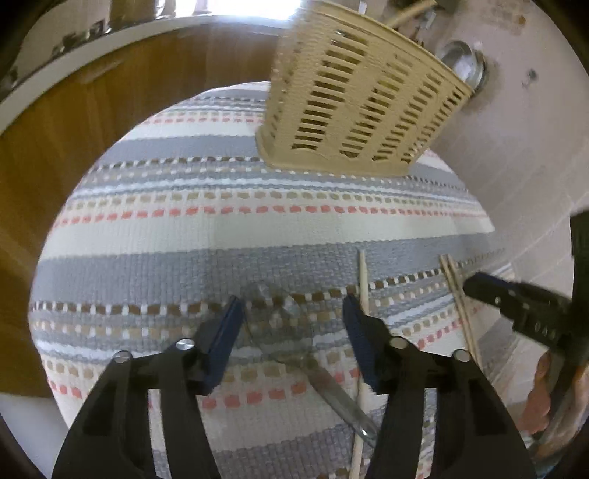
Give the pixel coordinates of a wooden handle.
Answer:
(408,13)

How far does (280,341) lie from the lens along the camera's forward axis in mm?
123

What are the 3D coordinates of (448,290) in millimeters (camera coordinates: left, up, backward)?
(-151, -46, -184)

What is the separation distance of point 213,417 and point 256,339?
5.4 cm

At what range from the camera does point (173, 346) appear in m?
0.070

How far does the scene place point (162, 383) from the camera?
5.2 centimetres

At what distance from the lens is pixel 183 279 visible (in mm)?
124

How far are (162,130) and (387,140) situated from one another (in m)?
0.222

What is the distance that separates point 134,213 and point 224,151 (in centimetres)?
9.6

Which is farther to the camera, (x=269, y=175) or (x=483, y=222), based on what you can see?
(x=483, y=222)

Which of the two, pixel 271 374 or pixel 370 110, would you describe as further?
pixel 370 110

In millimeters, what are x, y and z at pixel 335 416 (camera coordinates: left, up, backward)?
(-24, -105, -106)

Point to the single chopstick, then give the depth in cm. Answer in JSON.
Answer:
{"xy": [364, 283], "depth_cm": 15.5}

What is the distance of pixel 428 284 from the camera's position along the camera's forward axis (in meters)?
0.178

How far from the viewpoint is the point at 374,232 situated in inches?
7.42

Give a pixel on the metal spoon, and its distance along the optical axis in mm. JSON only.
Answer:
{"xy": [280, 324], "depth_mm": 128}

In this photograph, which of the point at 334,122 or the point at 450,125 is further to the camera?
the point at 450,125

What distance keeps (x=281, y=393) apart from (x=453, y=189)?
1.207 ft

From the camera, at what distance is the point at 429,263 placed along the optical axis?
0.192 metres

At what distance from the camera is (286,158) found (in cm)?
18.5
